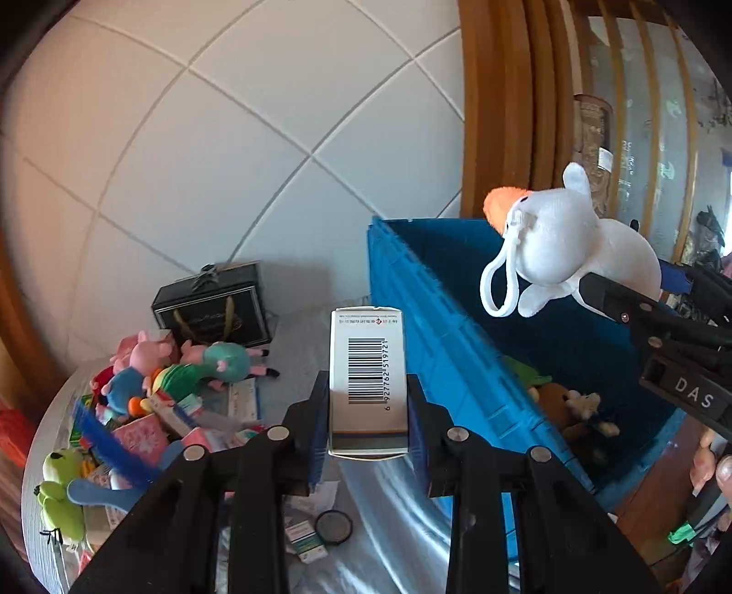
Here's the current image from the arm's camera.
Which has the larger distance to the camera, the barcode at [368, 379] or the round tin at [334, 526]? round tin
how far away is the black gift box at [213, 311] from the camera in this shot
Report lengths in mm. No need to be exact. 575
Is the blue bin at [412, 293] nearer the camera than the point at [468, 300], or is it the reverse? blue bin at [412, 293]
How far from the camera would you say the point at [247, 135] is (mm)? No need to be exact. 521
From where this photo was taken, how far away is the duck at [563, 242] (mm)? No need to be exact. 89
